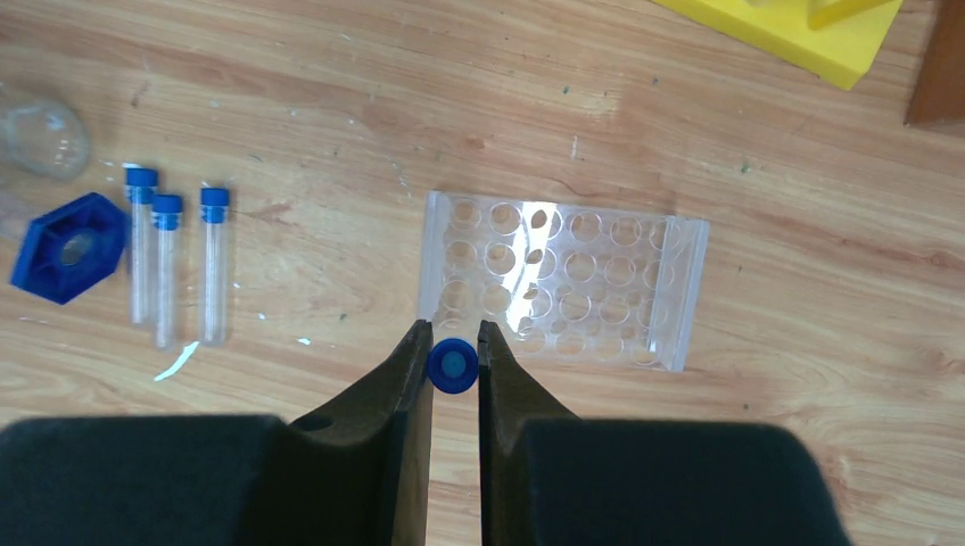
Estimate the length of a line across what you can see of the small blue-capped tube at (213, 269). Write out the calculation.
True span ≈ 8.6 cm
Edge pixels: (213, 345), (215, 188)
Apparent span = √((215 - 213)² + (345 - 188)²) = 157 px
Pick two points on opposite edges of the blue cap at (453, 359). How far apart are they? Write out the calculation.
True span ≈ 1.3 cm
Edge pixels: (453, 338), (453, 393)
Apparent span = 393 - 338 = 55 px
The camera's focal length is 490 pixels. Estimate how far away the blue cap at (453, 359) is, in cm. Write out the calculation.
Distance from the camera = focal length × true span / apparent span = 490 × 1.3 / 55 = 11.6 cm
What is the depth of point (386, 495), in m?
0.06
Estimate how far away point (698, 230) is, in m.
0.26
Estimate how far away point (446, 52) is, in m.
0.24
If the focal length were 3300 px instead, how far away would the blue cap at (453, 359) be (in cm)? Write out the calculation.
Distance from the camera = focal length × true span / apparent span = 3300 × 1.3 / 55 = 78.0 cm
